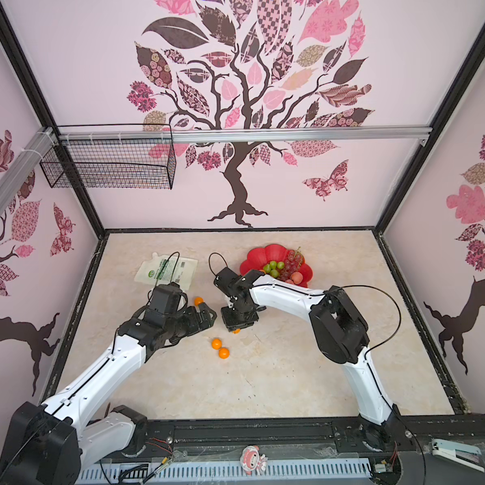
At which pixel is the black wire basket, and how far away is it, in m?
(101, 164), 1.221 m
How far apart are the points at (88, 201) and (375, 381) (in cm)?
108.8
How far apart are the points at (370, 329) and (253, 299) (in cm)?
48.2
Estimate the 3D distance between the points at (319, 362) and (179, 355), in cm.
42.5
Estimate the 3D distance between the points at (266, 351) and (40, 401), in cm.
68.2
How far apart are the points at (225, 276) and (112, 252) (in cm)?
58.2
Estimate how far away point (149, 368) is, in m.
0.883
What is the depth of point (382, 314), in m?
0.982
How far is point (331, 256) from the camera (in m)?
1.147
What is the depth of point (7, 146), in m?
0.753
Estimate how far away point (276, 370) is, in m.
0.873
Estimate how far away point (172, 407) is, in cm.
81.2
